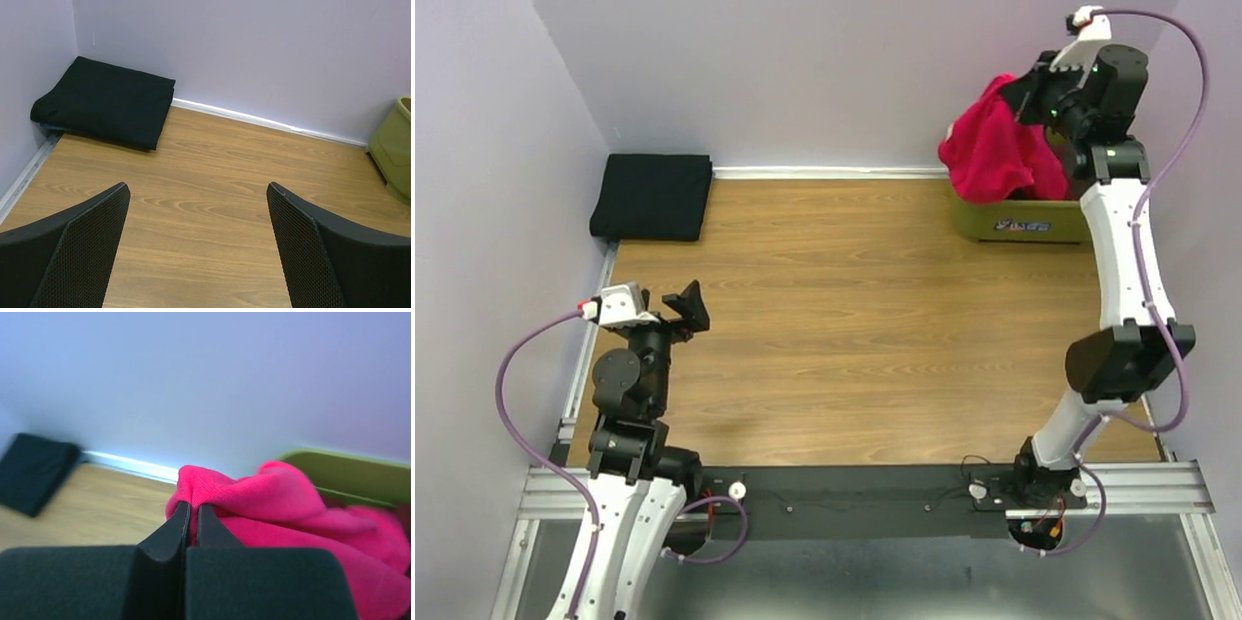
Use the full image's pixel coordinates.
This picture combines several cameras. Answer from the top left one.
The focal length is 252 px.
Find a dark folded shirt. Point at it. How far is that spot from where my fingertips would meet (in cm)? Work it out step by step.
Where the fingertips would meet: pixel (197, 185), depth ≈ 14.9 cm
Dark folded shirt: pixel (105, 101), depth ≈ 54.3 cm
Ahead = object depth - fingertip depth = 54.3 - 14.9 = 39.4 cm
Right of the fingertips ≈ -21.5 cm
Down from the fingertips ≈ -13.9 cm
Total distance = sqrt(ahead^2 + right^2 + down^2) = sqrt(39.4^2 + (-21.5)^2 + (-13.9)^2) = 47.0 cm
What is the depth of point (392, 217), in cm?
58.0
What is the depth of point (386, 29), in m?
0.563
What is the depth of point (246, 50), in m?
0.609
